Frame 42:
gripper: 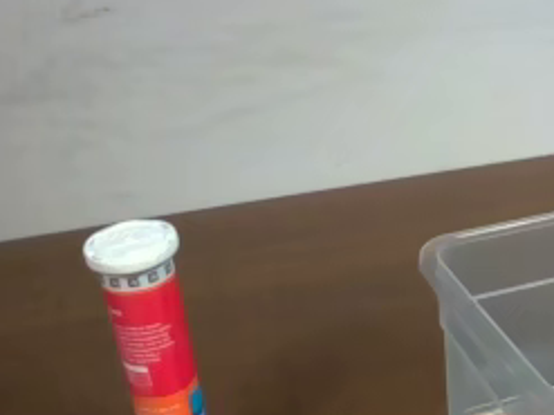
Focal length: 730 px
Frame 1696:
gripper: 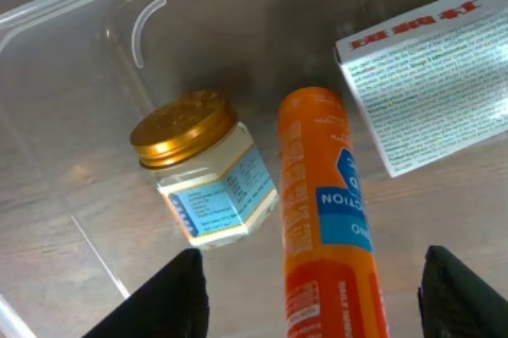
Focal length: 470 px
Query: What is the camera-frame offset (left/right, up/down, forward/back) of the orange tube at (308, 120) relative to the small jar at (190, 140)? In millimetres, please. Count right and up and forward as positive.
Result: 41, 7, 8
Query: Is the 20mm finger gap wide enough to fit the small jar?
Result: no
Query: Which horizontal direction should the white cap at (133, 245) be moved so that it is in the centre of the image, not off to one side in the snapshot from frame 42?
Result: right
